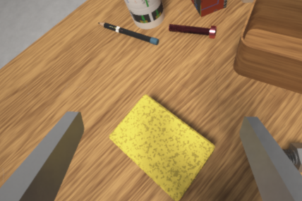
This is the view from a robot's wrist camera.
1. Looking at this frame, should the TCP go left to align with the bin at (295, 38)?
No.
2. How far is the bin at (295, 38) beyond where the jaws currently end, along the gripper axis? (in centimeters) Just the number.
18.4
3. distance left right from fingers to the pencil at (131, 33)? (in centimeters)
5.6 left
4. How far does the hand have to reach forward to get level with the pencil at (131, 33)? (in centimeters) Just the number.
23.0
